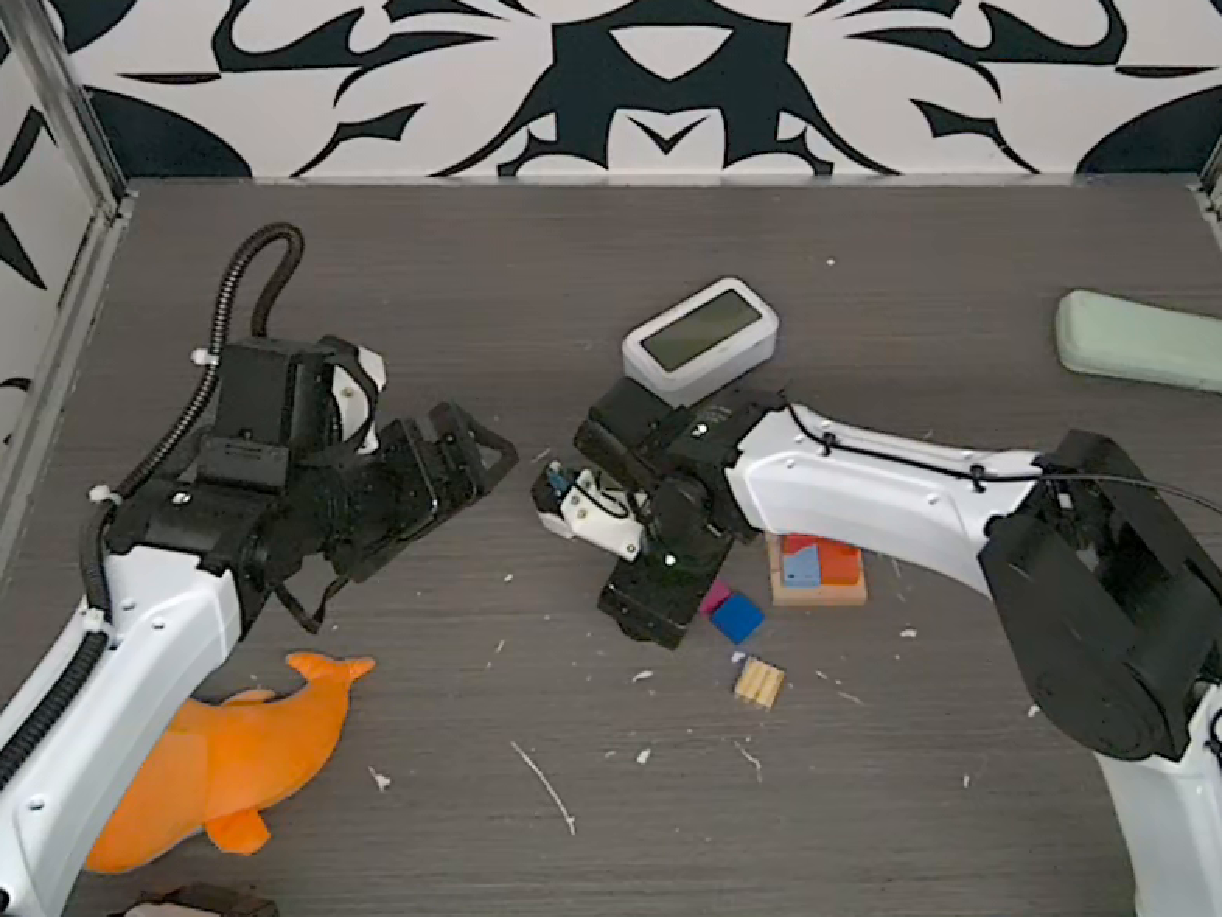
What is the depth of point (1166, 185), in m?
1.27
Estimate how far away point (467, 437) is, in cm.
74.6
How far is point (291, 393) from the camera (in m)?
0.65
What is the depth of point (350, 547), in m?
0.71
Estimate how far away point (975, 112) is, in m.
1.22
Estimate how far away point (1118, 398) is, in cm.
107.1
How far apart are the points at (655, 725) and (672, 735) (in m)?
0.02
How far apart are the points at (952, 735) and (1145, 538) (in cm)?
38.4
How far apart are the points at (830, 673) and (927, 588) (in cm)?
11.0
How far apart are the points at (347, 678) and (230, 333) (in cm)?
35.7
